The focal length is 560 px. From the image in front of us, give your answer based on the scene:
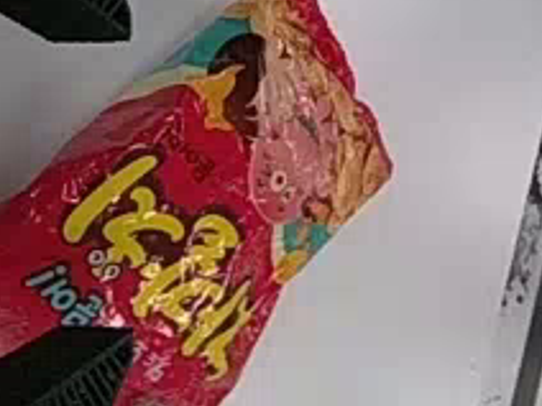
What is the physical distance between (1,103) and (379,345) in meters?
0.321

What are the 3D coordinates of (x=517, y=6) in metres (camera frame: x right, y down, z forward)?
(0.251, -0.201, 0.532)

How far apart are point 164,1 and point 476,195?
35.8 centimetres

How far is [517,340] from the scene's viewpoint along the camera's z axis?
2521 millimetres

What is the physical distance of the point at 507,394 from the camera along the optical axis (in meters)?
2.524

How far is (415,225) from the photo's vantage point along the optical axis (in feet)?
1.506

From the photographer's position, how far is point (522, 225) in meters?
2.382

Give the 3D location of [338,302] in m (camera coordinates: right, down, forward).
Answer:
(0.050, 0.072, 0.404)

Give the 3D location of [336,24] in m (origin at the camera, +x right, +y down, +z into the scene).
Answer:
(0.044, -0.121, 0.367)

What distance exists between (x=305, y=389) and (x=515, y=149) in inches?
13.60

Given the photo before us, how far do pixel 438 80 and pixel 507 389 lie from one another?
2.481m

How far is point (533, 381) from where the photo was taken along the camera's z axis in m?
2.726

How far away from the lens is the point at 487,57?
0.503m

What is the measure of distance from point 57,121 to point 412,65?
271 millimetres

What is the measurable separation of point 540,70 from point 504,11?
0.346 feet

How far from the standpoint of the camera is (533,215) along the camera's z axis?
2.442m

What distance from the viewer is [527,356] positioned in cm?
262.8

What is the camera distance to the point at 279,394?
0.375 metres
